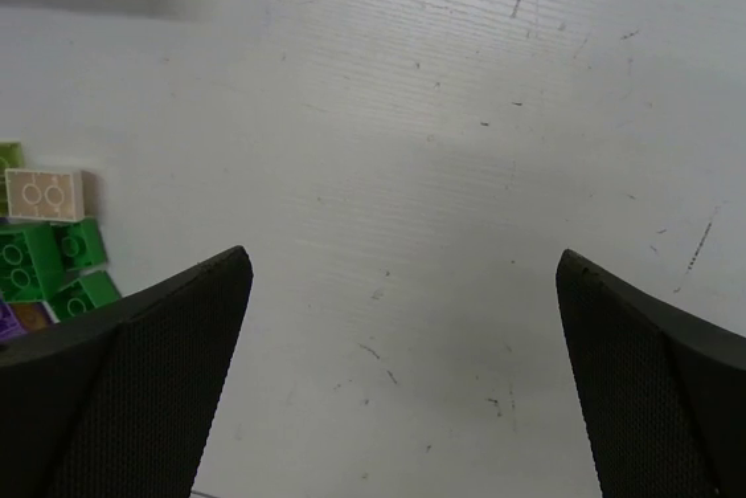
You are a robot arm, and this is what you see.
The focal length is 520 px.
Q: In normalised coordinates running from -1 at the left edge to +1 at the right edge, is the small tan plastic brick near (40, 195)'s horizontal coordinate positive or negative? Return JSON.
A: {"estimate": "negative"}
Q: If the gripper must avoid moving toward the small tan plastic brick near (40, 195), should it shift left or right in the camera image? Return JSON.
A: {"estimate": "right"}
